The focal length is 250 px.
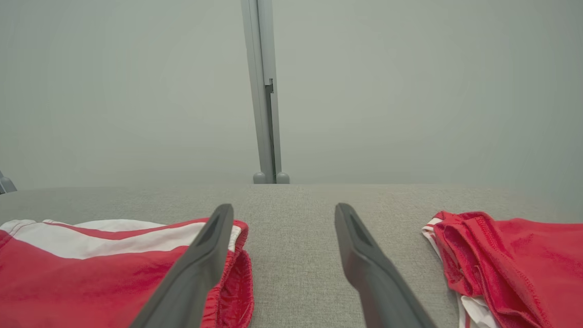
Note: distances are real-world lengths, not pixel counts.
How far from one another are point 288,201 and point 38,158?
1001mm

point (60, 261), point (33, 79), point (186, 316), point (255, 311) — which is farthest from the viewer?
point (33, 79)

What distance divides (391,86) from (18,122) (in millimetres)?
1166

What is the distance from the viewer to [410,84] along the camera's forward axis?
2.143 ft

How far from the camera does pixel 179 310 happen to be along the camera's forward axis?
58mm

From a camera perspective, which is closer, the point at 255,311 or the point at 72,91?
the point at 255,311

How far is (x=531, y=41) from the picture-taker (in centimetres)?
59.4

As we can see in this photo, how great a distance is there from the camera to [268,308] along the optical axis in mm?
204

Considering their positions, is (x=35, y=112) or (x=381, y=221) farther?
(x=35, y=112)

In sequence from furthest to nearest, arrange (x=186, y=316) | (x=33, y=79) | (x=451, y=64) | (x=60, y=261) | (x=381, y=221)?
(x=33, y=79), (x=451, y=64), (x=381, y=221), (x=60, y=261), (x=186, y=316)

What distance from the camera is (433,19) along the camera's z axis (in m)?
0.598

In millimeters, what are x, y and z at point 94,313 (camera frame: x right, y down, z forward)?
(-154, 117, 175)

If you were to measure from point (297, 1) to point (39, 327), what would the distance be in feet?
2.276

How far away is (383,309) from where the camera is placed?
6.3 cm

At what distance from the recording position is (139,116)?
2.428ft

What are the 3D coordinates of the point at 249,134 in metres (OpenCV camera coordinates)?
(-0.129, -0.088, 0.739)

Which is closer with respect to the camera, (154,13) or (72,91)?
(154,13)

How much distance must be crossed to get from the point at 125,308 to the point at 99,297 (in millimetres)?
29

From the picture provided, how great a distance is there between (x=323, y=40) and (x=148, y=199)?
0.524 metres

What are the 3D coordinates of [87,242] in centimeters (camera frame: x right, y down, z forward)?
(-23.0, 8.7, 26.0)

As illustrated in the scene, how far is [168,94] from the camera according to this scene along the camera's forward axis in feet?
2.327

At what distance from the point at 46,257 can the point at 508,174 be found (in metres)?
0.991

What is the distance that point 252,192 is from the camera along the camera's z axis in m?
0.405
